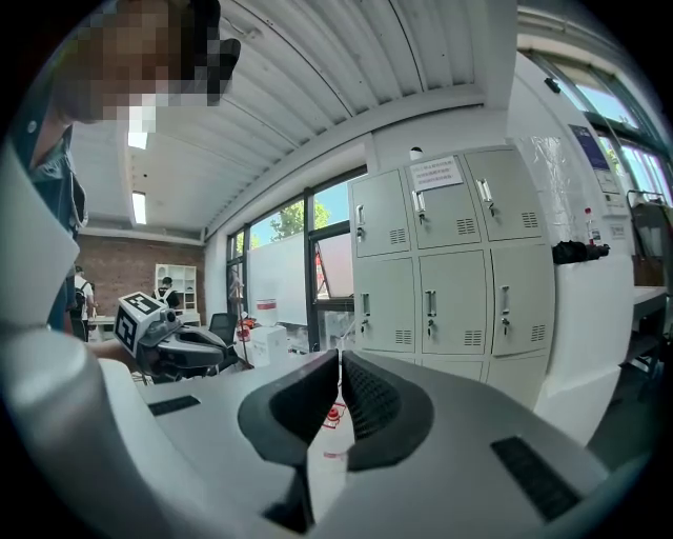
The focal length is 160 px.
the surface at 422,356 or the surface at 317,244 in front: surface at 422,356
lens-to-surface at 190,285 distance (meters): 3.30
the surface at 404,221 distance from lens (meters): 0.70
